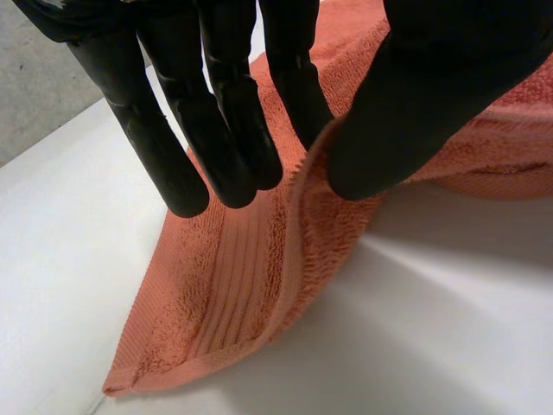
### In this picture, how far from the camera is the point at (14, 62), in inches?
20.6in

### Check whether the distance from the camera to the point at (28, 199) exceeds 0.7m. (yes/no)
no

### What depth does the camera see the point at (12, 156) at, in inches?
22.0in

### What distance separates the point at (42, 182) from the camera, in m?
0.401m

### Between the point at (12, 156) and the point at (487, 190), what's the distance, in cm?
67.7cm

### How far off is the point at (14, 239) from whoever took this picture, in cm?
31.4cm

